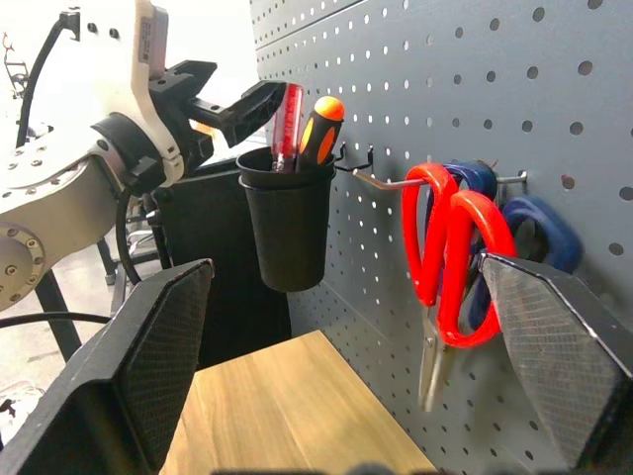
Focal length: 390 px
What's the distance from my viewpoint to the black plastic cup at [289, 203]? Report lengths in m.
0.296 m

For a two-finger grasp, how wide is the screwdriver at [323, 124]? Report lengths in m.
0.024 m

